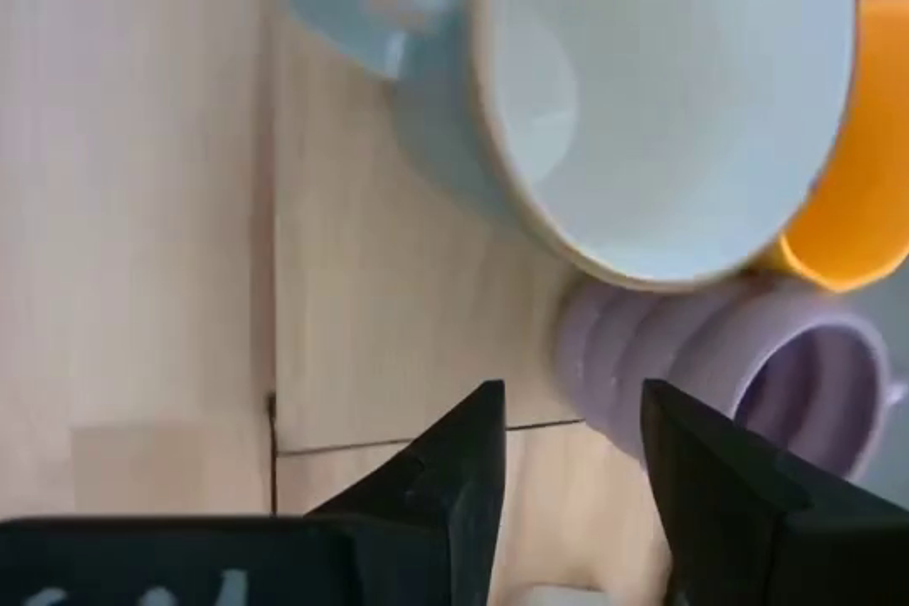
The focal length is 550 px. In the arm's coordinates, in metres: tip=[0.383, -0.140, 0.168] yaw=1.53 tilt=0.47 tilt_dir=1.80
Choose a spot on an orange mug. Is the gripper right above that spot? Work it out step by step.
Orange mug: pixel (894, 154)
Spot straight below the gripper: (415, 285)
Offset right in the image ~ 0.152 m
Offset up in the image ~ 0.052 m
Image right, in the arm's axes = (cos(yaw), sin(yaw)) = (cos(1.53), sin(1.53)) = (0.041, 0.999)
Image up, in the arm's axes = (-sin(yaw), cos(yaw)) = (-0.999, 0.041)
Move = offset right * image right + offset up * image up = 0.152 * (0.041, 0.999) + 0.052 * (-0.999, 0.041) = (-0.046, 0.154) m
Target = tip + move = (0.383, -0.140) + (-0.046, 0.154) = (0.337, 0.014) m
Length of the move = sqrt((-0.046)**2 + 0.154**2) = 0.161 m
Lined up (within 0.02 m)? 0.161 >= 0.02, so no
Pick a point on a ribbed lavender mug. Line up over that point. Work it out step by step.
Ribbed lavender mug: pixel (734, 379)
Spot straight below the gripper: (415, 285)
Offset right in the image ~ 0.070 m
Offset up in the image ~ -0.016 m
Image right, in the arm's axes = (cos(yaw), sin(yaw)) = (cos(1.53), sin(1.53)) = (0.041, 0.999)
Image up, in the arm's axes = (-sin(yaw), cos(yaw)) = (-0.999, 0.041)
Move = offset right * image right + offset up * image up = 0.070 * (0.041, 0.999) + (-0.016) * (-0.999, 0.041) = (0.019, 0.069) m
Target = tip + move = (0.383, -0.140) + (0.019, 0.069) = (0.402, -0.071) m
Length of the move = sqrt(0.019**2 + 0.069**2) = 0.072 m
Already lined up (within 0.02 m)? 0.072 >= 0.02, so no
